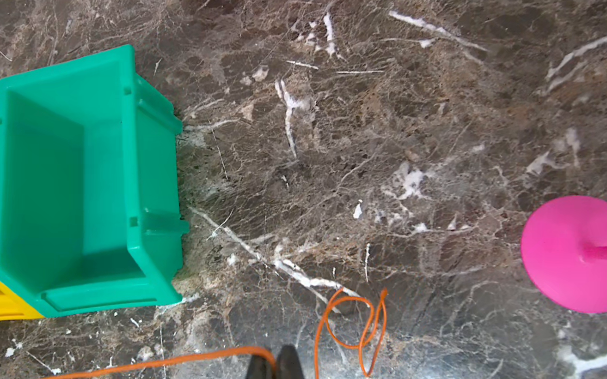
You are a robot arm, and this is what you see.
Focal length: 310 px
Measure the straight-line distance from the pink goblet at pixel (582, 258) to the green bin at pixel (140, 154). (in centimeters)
31.5
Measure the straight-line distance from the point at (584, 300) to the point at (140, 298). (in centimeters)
32.0
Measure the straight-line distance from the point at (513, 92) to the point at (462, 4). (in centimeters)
8.2
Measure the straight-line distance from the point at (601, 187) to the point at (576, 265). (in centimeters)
5.6
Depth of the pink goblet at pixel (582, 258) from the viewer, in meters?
0.236
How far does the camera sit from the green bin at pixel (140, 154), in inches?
8.2
